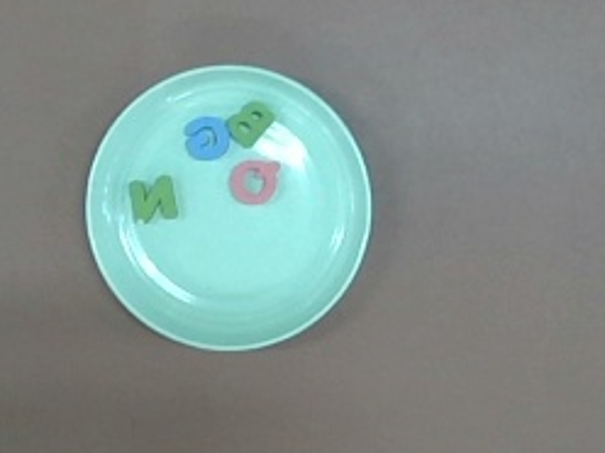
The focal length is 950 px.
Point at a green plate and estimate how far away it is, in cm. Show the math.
Position in the image: (230, 179)
Edge pixels: (86, 208), (369, 208)
Size in pixels = 369 − 86 = 283 px
Real size ≈ 19.7 cm
Depth = focal length × real size / size in pixels = 950 × 19.7 / 283 = 66.1 cm
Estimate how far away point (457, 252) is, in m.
0.676
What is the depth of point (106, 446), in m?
0.681
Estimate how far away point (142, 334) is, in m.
0.681
